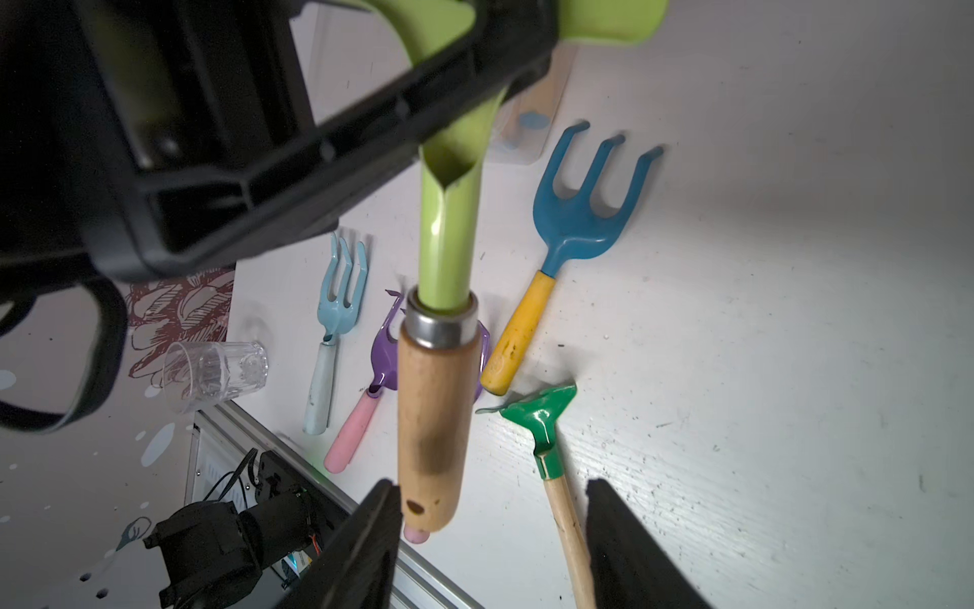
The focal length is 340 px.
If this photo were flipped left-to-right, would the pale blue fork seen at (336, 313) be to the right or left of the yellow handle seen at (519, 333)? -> Right.
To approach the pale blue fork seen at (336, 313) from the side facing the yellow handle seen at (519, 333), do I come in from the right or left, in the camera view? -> Right.
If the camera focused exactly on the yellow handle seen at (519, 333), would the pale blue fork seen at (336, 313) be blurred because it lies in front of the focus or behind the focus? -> Behind the focus.
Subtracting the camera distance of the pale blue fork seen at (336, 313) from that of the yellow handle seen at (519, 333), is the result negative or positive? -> Negative.
